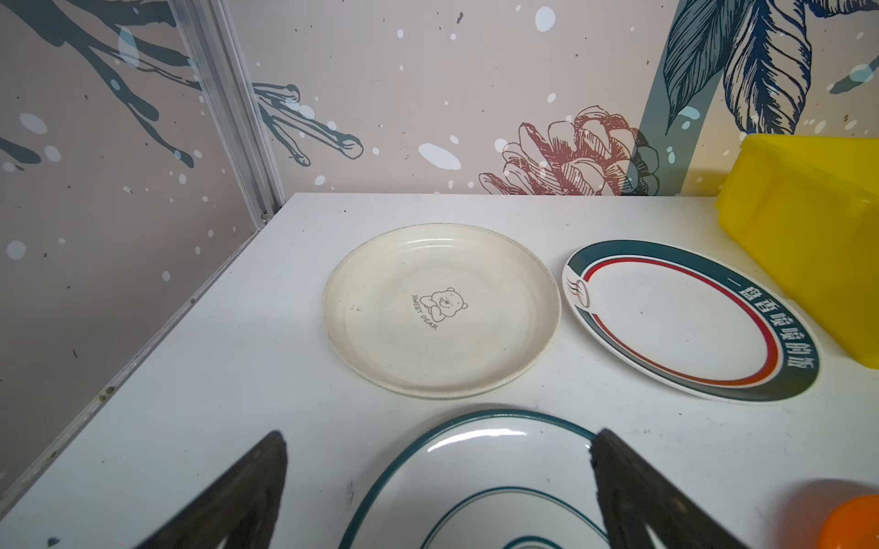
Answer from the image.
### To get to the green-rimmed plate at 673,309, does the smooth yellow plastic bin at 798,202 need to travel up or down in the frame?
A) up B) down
B

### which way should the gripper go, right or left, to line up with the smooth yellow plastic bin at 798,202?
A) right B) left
A

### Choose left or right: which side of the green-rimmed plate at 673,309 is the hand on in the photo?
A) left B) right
A

